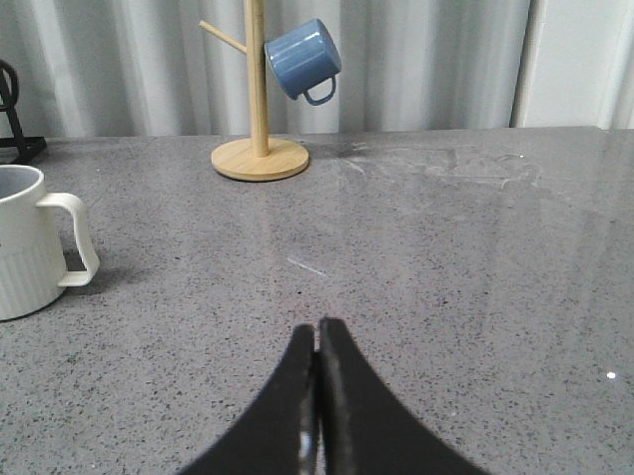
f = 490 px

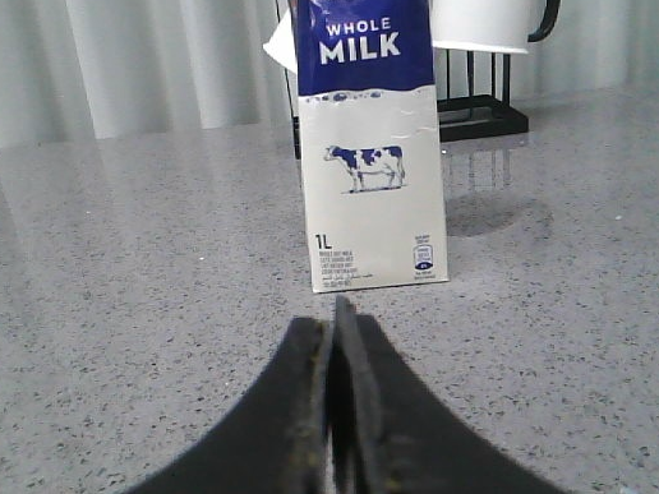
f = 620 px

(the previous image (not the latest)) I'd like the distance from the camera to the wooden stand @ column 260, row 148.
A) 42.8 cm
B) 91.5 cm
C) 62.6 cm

C)

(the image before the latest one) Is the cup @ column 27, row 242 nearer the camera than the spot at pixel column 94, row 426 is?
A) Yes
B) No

B)

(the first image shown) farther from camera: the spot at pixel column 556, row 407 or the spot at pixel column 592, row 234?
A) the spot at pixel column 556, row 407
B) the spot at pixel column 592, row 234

B)

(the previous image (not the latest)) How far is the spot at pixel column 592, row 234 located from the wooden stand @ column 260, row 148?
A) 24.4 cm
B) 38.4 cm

B)

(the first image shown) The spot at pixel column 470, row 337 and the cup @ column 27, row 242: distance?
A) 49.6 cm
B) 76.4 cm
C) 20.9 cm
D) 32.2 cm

D)

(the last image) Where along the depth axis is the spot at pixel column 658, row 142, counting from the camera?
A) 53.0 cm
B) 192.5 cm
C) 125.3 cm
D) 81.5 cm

A)

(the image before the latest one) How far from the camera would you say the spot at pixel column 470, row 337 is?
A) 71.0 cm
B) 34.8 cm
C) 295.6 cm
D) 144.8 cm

B)

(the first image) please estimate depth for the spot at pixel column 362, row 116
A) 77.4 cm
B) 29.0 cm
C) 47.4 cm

A)

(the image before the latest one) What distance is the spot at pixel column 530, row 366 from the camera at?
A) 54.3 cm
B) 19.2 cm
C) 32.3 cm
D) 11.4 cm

C)

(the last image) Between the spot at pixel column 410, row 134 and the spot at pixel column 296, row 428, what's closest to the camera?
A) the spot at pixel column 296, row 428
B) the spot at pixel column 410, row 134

A)

